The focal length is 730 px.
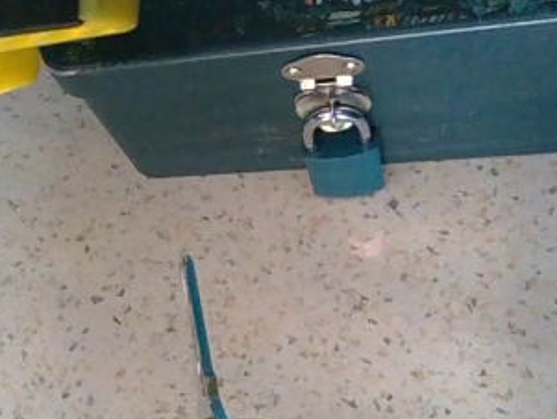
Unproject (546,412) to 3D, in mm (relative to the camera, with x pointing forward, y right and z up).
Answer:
(215, 76, -58)

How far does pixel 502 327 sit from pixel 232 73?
4.42 inches

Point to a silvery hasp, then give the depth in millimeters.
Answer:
(328, 75), 206 millimeters

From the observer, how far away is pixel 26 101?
0.308m

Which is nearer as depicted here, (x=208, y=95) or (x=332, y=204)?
(x=208, y=95)

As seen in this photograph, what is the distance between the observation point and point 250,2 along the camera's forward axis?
20.5 centimetres

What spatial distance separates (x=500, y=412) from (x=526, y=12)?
11.3 centimetres

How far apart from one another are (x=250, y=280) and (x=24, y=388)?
0.088m

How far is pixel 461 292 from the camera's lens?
0.235 metres

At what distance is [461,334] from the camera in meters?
0.229

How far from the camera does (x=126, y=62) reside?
20.6 cm

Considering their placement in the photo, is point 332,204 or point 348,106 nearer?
point 348,106

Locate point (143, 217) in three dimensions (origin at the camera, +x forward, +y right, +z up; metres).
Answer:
(0.270, -0.051, -0.003)

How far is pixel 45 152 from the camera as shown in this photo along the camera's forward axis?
0.293 m

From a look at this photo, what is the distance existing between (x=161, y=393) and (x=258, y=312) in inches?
1.65

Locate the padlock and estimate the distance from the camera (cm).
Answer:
[339,158], 23.5 cm

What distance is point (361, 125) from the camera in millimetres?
226

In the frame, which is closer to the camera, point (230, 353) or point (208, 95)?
point (208, 95)

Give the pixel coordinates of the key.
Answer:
[202, 336]

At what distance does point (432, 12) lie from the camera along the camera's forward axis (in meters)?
0.191
